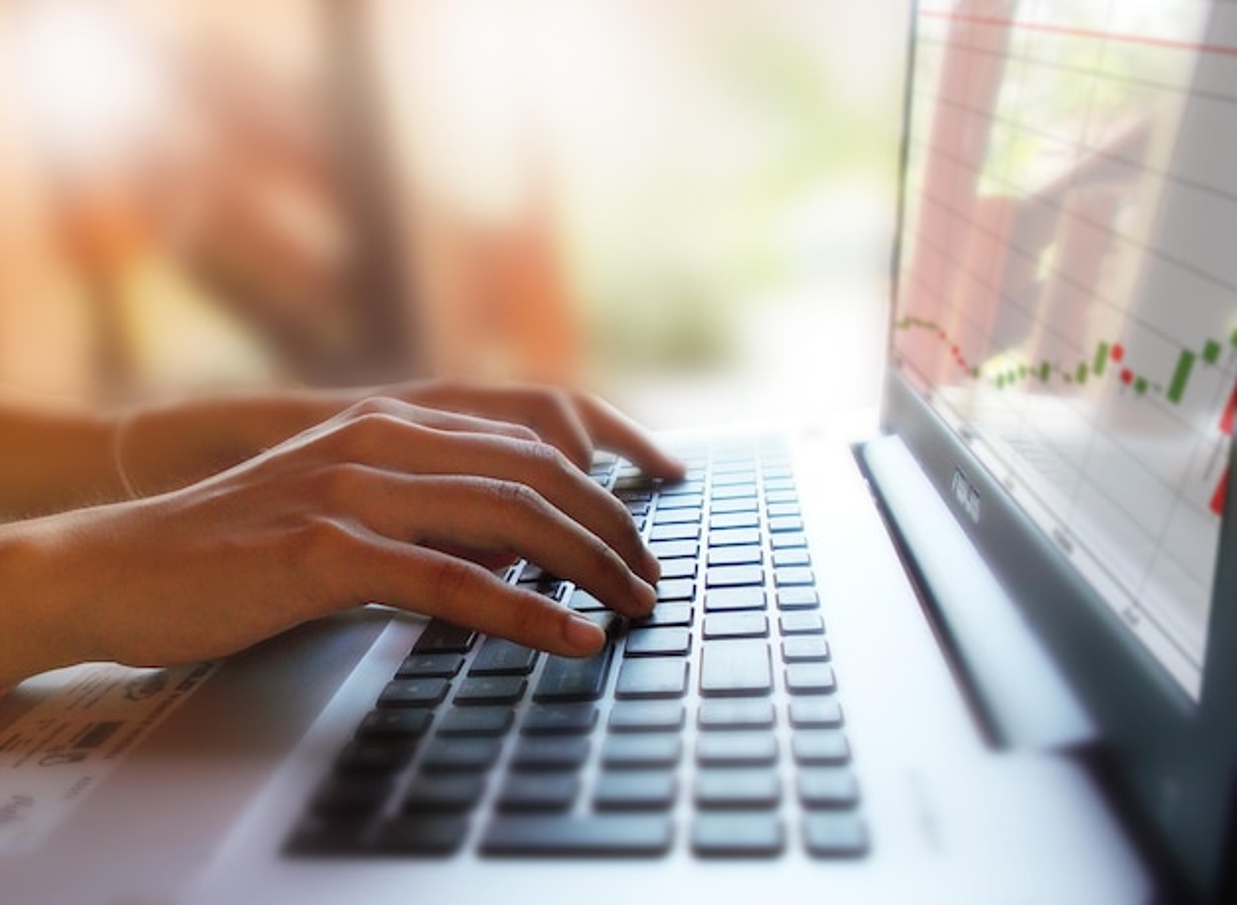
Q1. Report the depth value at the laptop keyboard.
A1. Depth: 11.2 inches.

